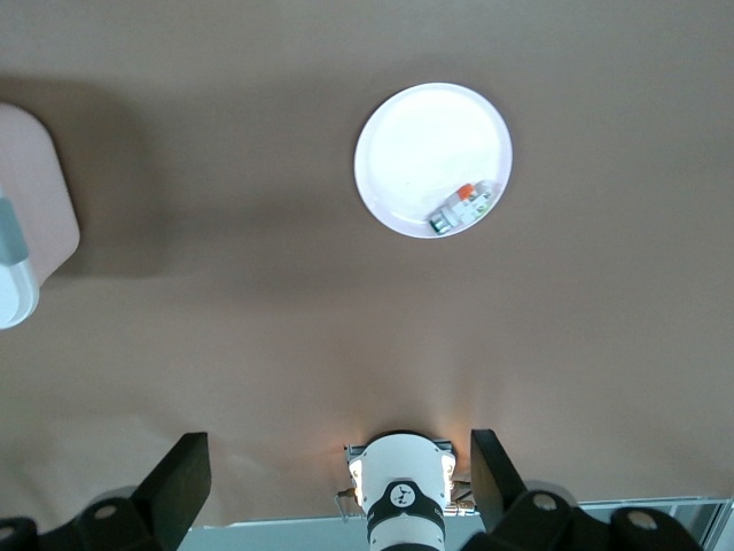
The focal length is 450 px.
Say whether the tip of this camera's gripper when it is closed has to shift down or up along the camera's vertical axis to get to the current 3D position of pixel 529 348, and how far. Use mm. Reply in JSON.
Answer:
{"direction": "down", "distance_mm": 49}

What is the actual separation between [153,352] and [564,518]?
70.1 centimetres

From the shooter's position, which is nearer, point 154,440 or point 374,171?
point 374,171

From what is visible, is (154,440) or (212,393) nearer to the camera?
(212,393)

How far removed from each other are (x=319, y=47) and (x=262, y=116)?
0.331 feet

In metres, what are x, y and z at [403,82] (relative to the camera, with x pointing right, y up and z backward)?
(0.038, 0.220, -0.498)

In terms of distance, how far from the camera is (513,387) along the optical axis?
713mm

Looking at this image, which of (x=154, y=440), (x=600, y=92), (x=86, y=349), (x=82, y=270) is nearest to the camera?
(x=600, y=92)

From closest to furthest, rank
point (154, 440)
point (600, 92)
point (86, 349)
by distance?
point (600, 92), point (86, 349), point (154, 440)

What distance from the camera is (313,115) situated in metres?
0.516

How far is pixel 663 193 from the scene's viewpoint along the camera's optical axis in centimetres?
55.8

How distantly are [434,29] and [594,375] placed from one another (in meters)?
0.561

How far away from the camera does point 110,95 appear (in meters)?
0.506

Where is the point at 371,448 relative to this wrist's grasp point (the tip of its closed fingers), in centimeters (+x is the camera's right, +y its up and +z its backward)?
(1.3, -23.5, -59.9)

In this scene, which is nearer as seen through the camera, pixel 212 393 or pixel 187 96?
pixel 187 96

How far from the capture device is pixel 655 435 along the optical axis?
2.518 feet

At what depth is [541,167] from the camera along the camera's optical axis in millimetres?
543

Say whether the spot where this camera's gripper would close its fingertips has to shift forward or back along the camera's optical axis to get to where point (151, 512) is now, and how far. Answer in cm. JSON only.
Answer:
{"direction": "back", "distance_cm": 5.1}

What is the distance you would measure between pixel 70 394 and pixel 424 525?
60.4 cm

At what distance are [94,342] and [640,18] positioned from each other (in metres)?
0.829

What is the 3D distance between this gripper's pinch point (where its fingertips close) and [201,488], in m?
0.049

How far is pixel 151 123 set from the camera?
1.706 ft

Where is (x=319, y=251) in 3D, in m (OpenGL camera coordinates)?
(-0.068, 0.034, -0.600)

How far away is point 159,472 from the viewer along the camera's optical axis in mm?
122

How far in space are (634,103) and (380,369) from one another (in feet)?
1.599

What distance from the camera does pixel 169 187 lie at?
558 millimetres

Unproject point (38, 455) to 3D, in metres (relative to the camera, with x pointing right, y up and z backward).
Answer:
(-0.602, -0.323, -0.799)
